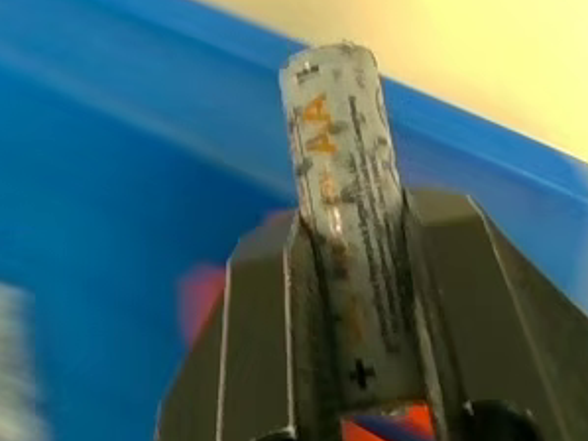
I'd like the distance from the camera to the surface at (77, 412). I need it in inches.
8.1 inches.
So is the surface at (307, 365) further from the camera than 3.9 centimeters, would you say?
Yes.
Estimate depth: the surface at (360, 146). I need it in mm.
99 millimeters.
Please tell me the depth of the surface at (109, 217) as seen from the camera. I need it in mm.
227 millimeters.
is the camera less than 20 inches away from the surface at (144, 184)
Yes.
